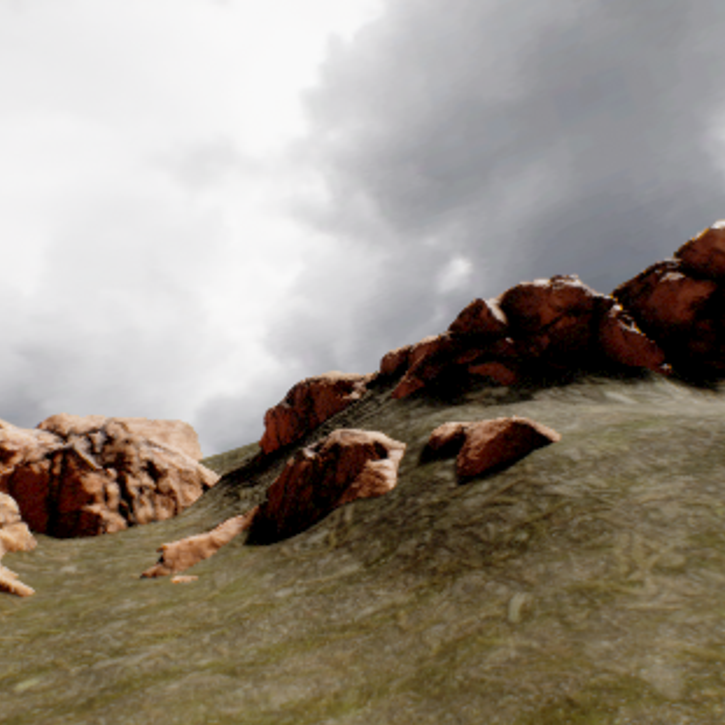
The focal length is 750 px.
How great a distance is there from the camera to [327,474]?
27.1m

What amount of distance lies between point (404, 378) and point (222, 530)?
1086 centimetres

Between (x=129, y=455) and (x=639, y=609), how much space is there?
98.3 ft

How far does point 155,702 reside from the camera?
553 inches

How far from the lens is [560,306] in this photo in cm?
3254

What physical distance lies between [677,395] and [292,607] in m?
18.5

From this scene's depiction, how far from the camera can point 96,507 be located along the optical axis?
117 ft

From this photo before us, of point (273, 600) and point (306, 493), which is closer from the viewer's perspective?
point (273, 600)

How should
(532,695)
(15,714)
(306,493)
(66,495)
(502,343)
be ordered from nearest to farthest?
(532,695) < (15,714) < (306,493) < (502,343) < (66,495)

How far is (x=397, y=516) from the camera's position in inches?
874

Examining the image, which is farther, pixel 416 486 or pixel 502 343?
pixel 502 343

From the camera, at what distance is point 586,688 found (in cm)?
1172

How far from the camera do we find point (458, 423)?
26243 mm

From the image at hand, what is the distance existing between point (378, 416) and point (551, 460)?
13.0 meters

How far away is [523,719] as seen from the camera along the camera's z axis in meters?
11.3

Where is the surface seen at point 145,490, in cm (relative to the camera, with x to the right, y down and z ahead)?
(-1116, 666, 3757)

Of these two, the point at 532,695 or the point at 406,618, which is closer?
the point at 532,695

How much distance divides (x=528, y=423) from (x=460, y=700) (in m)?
11.4

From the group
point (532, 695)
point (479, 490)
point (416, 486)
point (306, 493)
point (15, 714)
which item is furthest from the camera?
point (306, 493)

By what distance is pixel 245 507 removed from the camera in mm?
33222

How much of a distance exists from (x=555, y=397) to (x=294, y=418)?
1671 cm

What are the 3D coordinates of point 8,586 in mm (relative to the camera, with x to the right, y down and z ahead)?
(-12234, 7771, 25021)

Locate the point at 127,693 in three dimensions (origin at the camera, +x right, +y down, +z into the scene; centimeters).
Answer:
(-476, 669, 1473)
